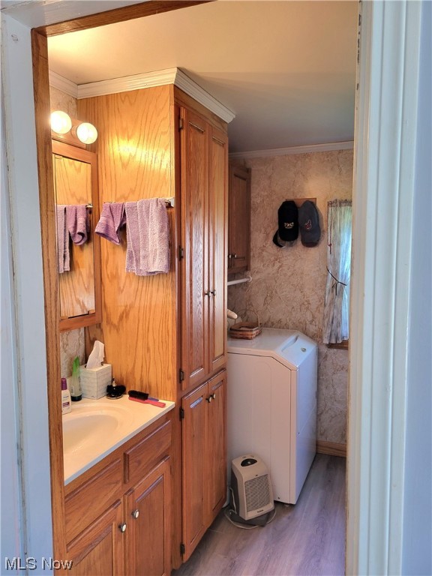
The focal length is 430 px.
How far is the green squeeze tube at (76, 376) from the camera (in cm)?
194.6
